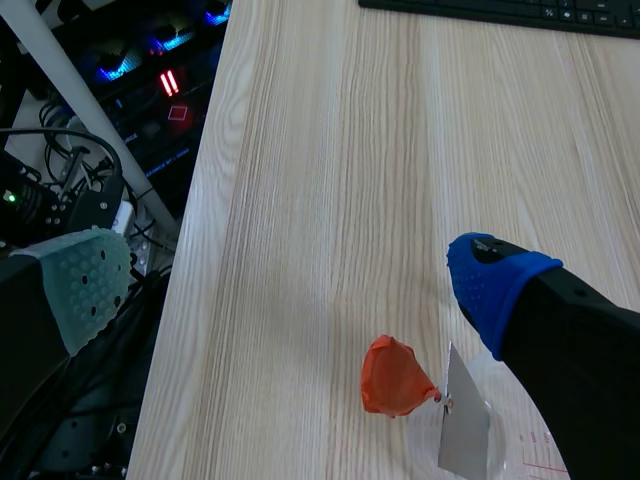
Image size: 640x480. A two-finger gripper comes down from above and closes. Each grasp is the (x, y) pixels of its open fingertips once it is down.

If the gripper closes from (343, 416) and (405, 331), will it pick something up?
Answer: Yes

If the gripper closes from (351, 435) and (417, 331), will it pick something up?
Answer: Yes

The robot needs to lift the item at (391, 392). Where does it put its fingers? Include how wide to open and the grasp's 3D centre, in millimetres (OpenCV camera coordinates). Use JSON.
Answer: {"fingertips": [[357, 425], [414, 341]], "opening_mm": 53, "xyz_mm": [32, 75, 204]}

